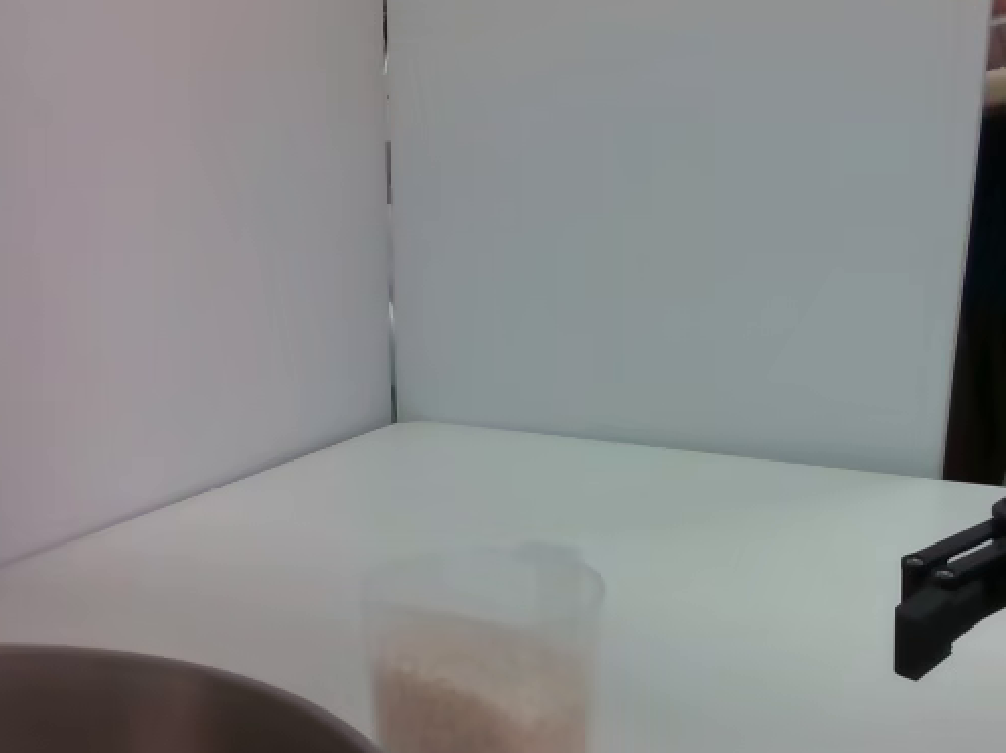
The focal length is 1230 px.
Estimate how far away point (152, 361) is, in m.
0.684
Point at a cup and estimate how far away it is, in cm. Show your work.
Position in the image: (484, 703)
Endpoints: (373, 708), (590, 708)
Size in the image = 590 - 373 = 217 px
Physical size ~ 6.0 cm
Depth = focal length * physical size / size in the image = 1230 * 6.0 / 217 = 34.0 cm
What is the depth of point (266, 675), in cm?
48.4
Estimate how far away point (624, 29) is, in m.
0.809
